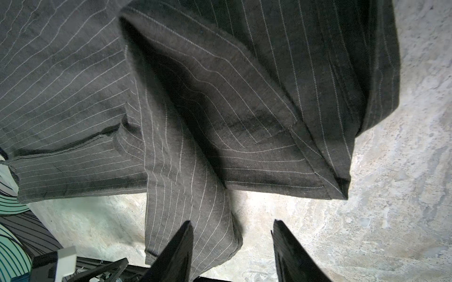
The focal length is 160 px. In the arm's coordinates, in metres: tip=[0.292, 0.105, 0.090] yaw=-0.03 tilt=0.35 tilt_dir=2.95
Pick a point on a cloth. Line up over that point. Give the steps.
Cloth: at (102, 68)
Going straight down, the gripper lands at: (254, 161)
Offset right in the image ~ -0.185 m
Offset up in the image ~ 0.082 m
Image right, in the arm's axes = (cos(yaw), sin(yaw)) = (cos(-0.03), sin(-0.03)) = (1.000, -0.030)
Image up, in the arm's axes = (-sin(yaw), cos(yaw)) = (0.030, 1.000)
Move = offset right * image right + offset up * image up = -0.185 * (1.000, -0.030) + 0.082 * (0.030, 1.000) = (-0.183, 0.088) m
Target = tip + move = (0.292, 0.105) + (-0.183, 0.088) = (0.109, 0.193) m
Length of the move = sqrt((-0.183)**2 + 0.088**2) = 0.203 m
Lined up already (within 0.02 m)? 0.203 >= 0.02, so no
